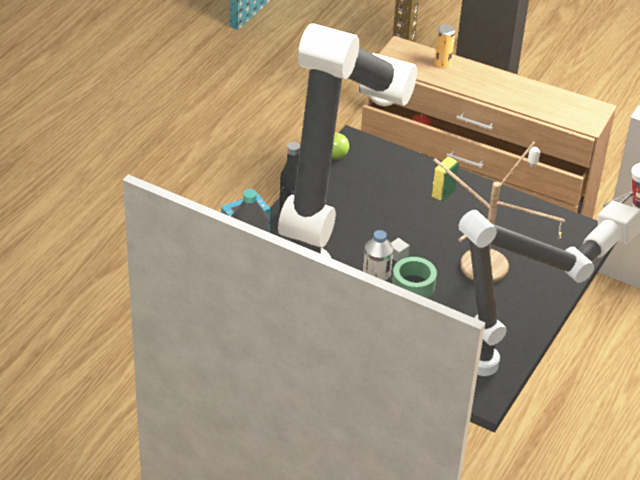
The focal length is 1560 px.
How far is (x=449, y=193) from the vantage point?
3779mm

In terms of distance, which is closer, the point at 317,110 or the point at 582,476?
the point at 317,110

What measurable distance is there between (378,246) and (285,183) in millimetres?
299

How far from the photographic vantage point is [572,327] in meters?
4.888

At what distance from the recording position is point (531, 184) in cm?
481.4

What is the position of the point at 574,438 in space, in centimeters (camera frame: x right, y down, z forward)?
(74.1, 57.8, 455.4)

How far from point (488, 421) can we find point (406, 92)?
2.577 feet

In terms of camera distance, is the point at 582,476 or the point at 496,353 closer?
the point at 496,353

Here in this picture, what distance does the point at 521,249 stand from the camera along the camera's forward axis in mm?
3268

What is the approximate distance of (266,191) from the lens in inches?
209.06

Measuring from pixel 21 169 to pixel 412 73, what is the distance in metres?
2.114

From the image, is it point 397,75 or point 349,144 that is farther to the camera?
point 349,144

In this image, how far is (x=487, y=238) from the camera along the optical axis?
126.40 inches

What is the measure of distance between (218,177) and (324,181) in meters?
1.814

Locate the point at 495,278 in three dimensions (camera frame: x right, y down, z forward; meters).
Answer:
(0.422, 0.093, 3.760)

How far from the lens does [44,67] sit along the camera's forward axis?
5777 millimetres

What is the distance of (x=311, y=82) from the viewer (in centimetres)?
345.0
